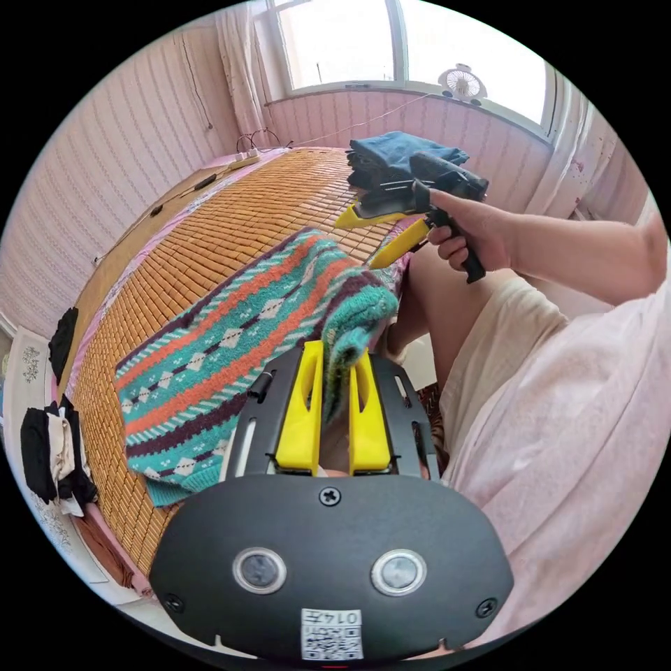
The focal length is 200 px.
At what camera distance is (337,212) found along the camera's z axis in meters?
0.476

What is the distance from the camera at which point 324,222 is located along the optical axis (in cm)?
46.0

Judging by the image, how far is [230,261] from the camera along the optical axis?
44.2 centimetres

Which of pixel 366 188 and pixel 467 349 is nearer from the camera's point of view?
pixel 467 349

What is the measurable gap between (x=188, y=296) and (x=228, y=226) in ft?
0.909

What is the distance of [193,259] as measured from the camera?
474 millimetres

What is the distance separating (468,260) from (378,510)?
10.66 inches

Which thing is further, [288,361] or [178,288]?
[178,288]

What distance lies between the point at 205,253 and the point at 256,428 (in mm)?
628

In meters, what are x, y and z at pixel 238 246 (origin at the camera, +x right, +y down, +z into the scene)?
(-0.275, -0.263, 0.463)

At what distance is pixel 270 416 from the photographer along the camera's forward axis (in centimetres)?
7.2

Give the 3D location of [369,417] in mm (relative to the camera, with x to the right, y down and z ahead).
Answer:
(12, 30, 75)

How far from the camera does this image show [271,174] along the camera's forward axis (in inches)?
26.11

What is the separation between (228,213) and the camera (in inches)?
21.89

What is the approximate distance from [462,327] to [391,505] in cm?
27.0

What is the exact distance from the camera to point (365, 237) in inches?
16.68

